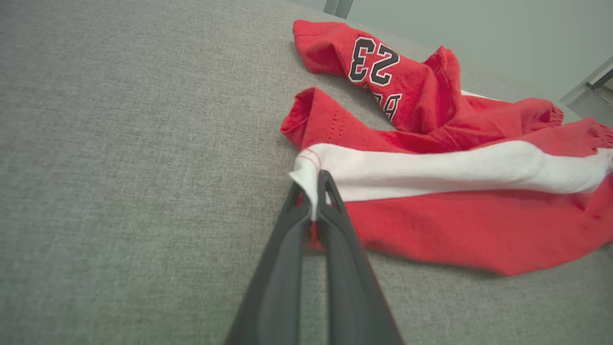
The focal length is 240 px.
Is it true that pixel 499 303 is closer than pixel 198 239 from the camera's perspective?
No

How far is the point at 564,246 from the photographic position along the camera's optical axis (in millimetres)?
134

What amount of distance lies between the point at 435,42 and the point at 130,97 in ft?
2.64

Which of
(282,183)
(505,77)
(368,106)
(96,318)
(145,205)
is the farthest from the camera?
(505,77)

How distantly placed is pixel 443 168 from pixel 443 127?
0.153 ft

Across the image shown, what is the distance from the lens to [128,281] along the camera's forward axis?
84mm

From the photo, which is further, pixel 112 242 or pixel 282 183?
pixel 282 183

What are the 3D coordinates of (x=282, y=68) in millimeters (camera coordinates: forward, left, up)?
(182, 18, 76)

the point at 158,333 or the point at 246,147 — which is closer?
the point at 158,333

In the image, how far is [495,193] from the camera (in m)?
0.13

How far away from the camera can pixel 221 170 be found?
117 mm

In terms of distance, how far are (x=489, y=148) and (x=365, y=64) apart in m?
0.10

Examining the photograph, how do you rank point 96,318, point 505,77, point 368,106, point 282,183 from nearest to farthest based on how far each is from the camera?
1. point 96,318
2. point 282,183
3. point 368,106
4. point 505,77

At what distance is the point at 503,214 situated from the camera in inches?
5.00

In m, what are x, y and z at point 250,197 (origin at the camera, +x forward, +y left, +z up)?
(0.114, 0.027, -0.016)

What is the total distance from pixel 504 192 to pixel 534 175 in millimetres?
18

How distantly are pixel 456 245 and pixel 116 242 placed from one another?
0.15m

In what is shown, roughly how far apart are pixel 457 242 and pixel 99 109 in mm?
194

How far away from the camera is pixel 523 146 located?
117 mm

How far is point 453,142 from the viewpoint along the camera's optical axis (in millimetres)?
140

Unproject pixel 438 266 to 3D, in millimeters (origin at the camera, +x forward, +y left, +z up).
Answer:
(124, -71, -54)

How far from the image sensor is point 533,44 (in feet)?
2.30

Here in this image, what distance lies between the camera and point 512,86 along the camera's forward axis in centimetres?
37.3
